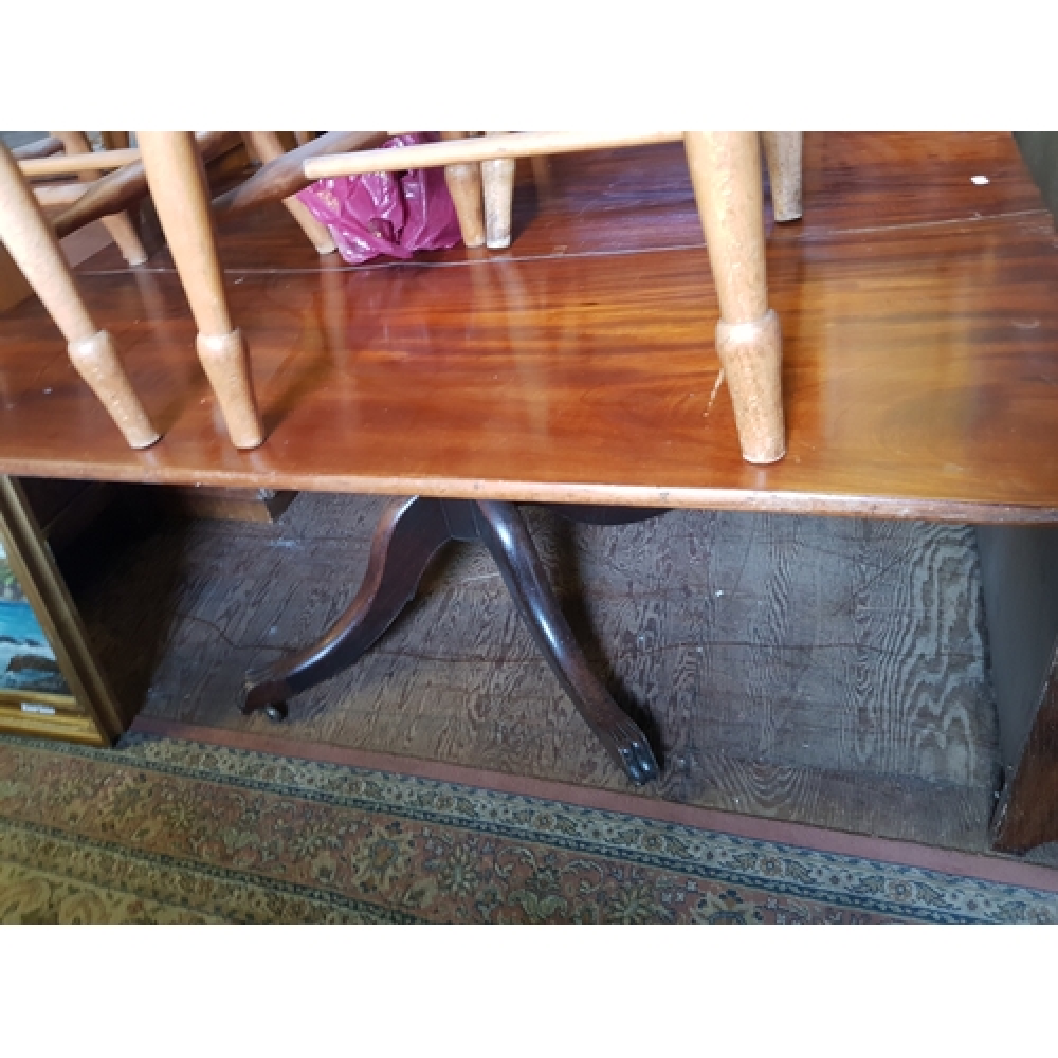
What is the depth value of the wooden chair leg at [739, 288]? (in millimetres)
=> 1290 mm
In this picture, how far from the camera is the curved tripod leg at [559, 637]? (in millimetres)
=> 1876 mm
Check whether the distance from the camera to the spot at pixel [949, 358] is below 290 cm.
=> Yes
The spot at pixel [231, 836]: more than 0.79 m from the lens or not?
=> Yes
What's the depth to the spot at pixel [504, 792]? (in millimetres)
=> 1902 mm
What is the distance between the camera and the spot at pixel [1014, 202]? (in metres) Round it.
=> 1.65 m
